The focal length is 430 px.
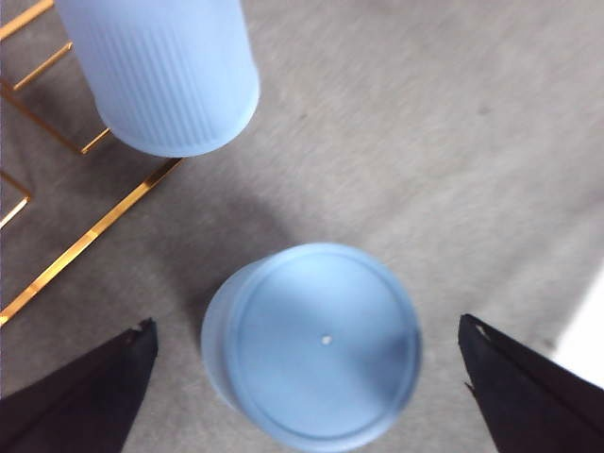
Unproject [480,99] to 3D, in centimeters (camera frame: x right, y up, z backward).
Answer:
(12.1, 9.0, -30.5)

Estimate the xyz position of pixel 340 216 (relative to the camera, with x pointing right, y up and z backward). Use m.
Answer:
(0.019, 0.007, -0.266)

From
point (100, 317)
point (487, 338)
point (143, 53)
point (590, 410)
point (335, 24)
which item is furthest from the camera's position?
point (335, 24)

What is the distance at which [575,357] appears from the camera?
27.0 cm

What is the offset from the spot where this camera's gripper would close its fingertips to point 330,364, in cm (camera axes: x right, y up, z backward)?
(0.5, -0.8, 0.7)

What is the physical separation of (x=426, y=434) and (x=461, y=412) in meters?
0.025

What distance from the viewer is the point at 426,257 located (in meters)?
0.269

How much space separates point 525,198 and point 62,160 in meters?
0.290

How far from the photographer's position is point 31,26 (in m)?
0.259

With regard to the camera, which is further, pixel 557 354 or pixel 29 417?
pixel 557 354

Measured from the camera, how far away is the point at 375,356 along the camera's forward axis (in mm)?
118

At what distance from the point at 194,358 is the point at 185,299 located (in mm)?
32

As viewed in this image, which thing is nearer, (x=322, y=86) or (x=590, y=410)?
(x=590, y=410)

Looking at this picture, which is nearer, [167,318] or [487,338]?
[487,338]

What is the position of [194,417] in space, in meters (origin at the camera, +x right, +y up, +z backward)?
(-0.060, -0.100, -0.226)

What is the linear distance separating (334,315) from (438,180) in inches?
7.50

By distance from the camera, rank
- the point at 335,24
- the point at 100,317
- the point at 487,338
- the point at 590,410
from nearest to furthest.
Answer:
the point at 590,410 < the point at 487,338 < the point at 100,317 < the point at 335,24

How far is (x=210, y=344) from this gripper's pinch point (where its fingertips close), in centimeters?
7.1

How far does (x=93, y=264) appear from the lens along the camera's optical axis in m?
0.235

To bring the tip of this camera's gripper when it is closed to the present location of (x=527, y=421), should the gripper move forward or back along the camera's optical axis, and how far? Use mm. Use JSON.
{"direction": "back", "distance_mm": 33}

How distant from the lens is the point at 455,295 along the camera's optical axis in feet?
0.873

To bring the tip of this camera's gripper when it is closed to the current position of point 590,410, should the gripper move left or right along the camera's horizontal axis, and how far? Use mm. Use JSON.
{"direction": "right", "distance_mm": 48}

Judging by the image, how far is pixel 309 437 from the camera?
0.364 feet

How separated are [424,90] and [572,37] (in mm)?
140

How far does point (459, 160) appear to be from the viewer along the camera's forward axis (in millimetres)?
290

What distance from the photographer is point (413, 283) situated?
264 millimetres
